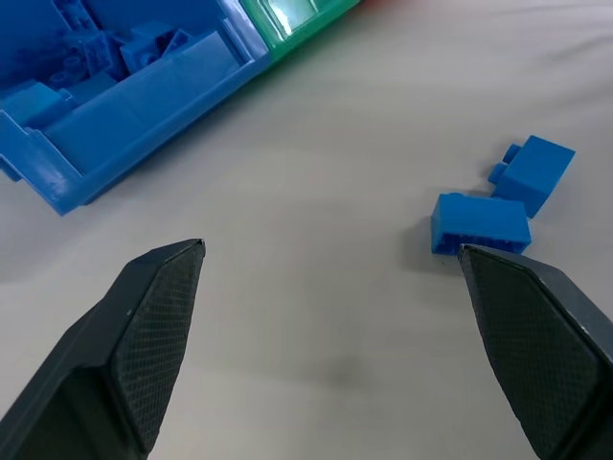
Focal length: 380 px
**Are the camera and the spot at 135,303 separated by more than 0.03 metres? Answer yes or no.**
yes

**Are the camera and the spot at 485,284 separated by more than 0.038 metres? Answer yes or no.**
yes

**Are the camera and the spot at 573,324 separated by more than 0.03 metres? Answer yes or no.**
yes

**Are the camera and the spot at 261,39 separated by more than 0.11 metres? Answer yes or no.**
yes

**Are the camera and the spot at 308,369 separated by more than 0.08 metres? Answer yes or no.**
yes

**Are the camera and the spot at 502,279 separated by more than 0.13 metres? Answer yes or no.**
no

